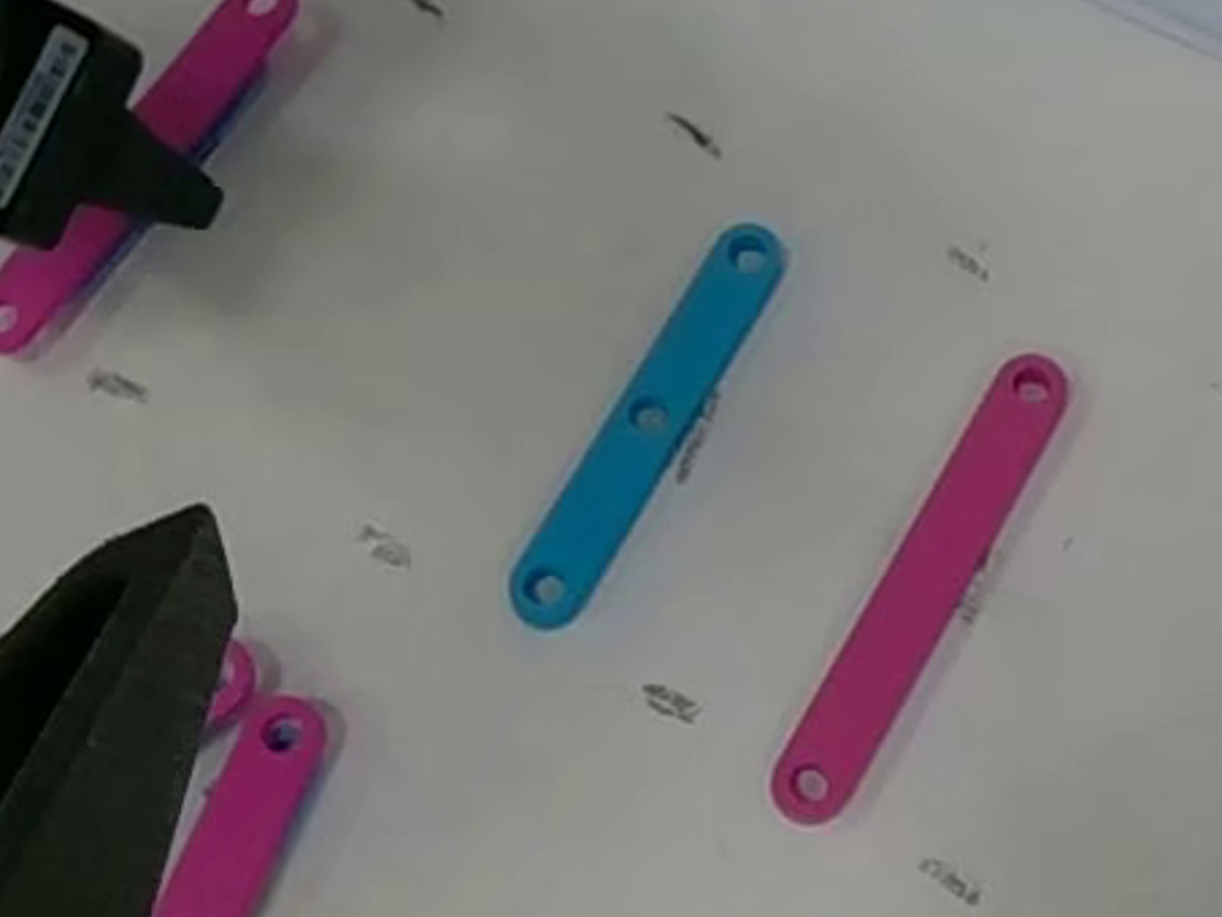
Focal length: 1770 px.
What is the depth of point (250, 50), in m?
0.477
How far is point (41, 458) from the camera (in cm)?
45.0
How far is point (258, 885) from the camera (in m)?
0.399
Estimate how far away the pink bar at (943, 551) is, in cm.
43.8
